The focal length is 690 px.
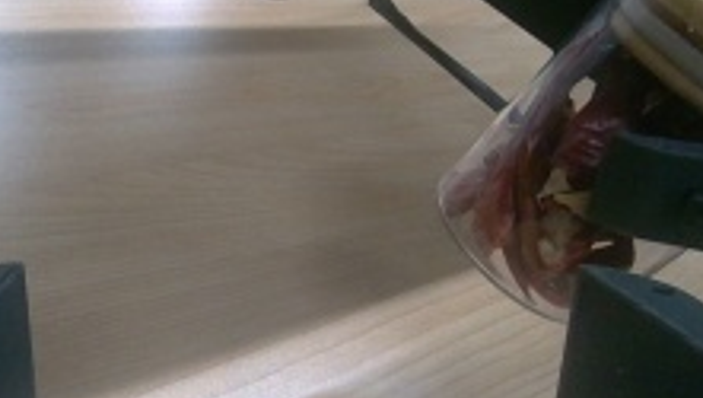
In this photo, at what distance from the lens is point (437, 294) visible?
1.010 ft

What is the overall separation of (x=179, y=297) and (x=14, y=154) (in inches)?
3.77

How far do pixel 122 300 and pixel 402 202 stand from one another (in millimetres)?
164

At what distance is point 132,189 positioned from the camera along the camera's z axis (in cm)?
28.0

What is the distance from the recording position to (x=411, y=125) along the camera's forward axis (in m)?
0.425

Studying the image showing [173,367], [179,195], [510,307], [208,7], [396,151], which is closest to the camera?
[173,367]

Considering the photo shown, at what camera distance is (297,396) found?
0.761 ft

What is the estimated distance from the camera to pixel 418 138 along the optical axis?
1.355ft

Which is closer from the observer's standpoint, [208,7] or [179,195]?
[179,195]

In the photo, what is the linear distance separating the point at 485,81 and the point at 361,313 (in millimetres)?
287

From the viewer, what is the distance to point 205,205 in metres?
0.292

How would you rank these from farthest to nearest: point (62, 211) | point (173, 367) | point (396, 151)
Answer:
point (396, 151) > point (62, 211) > point (173, 367)

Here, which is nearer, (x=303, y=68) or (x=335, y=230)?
(x=335, y=230)

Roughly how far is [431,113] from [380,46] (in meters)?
0.084

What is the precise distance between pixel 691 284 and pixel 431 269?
17.6 centimetres

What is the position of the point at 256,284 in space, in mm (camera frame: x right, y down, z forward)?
(-38, 34, 267)

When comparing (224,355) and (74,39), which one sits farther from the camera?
(74,39)

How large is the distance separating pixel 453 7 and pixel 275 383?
18.47 inches

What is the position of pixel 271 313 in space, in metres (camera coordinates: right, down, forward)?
(-0.031, 0.043, 0.258)

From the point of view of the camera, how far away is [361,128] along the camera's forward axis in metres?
0.397

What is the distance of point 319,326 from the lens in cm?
26.3

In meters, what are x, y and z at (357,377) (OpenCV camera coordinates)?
(0.002, 0.065, 0.251)

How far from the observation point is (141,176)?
29.0 cm
